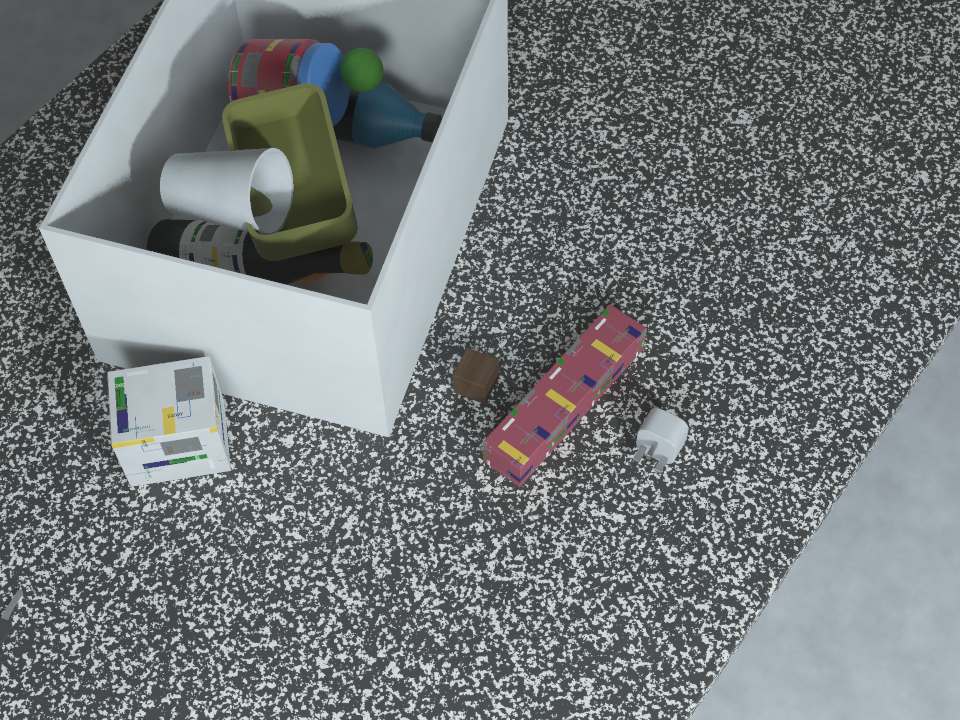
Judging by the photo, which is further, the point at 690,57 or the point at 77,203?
the point at 690,57

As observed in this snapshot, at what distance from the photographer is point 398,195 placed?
161.6cm

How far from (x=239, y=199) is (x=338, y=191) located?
108mm

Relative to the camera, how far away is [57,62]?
2556 millimetres

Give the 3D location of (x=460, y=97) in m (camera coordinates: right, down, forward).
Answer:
(-0.018, -0.238, 1.417)

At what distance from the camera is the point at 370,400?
4.662ft

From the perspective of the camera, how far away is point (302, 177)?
144.9 centimetres

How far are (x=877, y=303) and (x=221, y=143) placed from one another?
2.293 ft

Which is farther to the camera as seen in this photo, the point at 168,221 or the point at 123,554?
the point at 168,221

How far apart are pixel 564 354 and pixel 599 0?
1.621 feet

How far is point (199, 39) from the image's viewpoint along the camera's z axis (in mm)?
1562

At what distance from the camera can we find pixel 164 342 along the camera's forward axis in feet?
4.744

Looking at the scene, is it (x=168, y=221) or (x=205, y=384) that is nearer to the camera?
(x=205, y=384)

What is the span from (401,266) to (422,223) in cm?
5.8

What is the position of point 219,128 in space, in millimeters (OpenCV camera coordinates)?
(-278, -247, 1667)

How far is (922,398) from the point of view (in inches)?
86.69

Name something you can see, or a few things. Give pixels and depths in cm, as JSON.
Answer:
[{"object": "block", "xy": [476, 376], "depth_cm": 146.7}, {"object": "plug", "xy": [661, 437], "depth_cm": 141.8}]

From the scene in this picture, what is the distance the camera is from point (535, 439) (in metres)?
1.425
